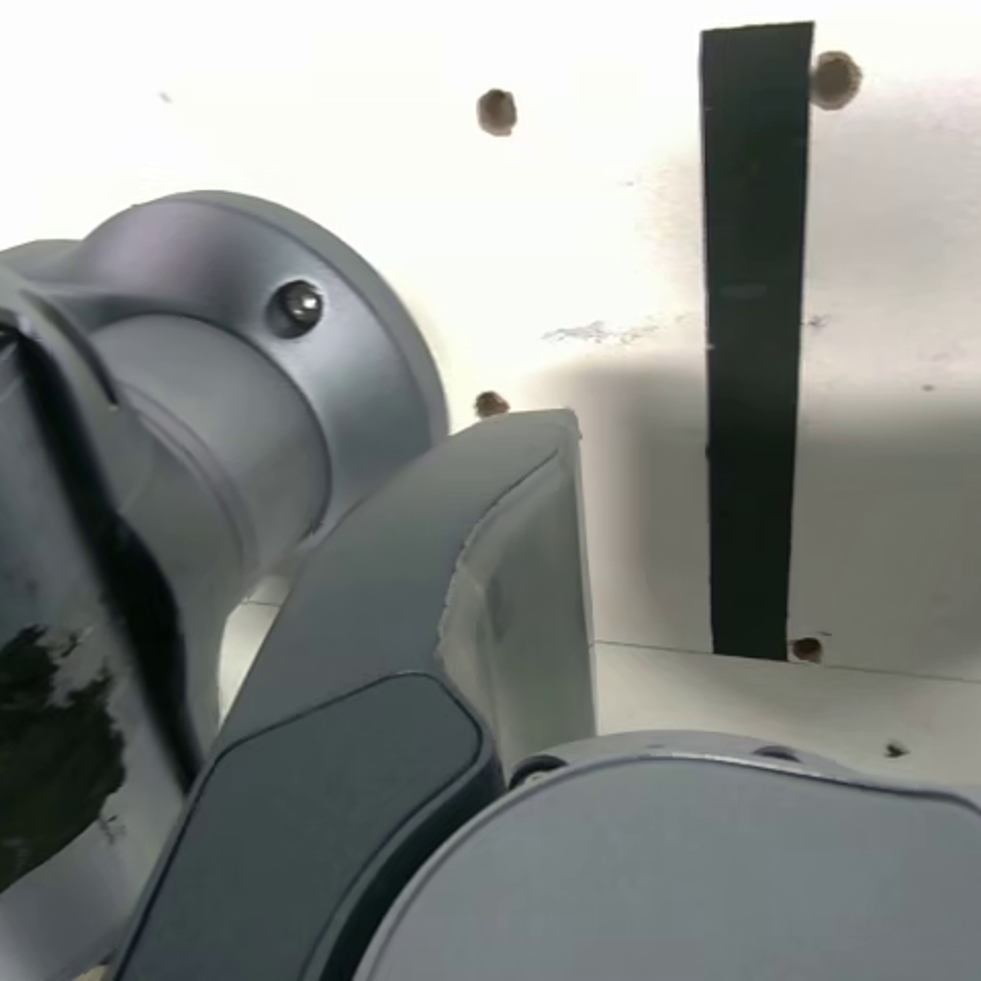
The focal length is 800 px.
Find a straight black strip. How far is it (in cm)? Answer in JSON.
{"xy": [755, 348], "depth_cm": 17.2}
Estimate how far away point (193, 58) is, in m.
0.169
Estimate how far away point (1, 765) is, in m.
0.114
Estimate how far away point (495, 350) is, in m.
0.187
